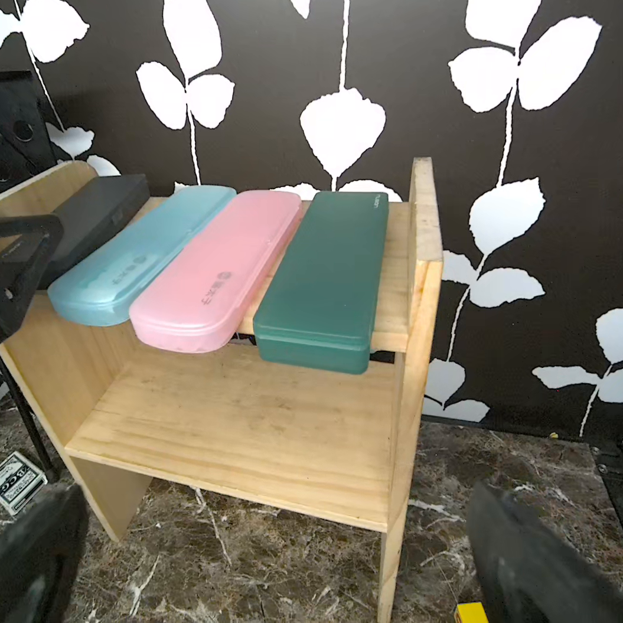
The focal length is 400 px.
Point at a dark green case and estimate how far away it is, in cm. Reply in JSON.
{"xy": [314, 321], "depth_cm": 23.1}
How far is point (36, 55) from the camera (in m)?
0.568
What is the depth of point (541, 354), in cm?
60.9
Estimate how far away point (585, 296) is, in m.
0.547
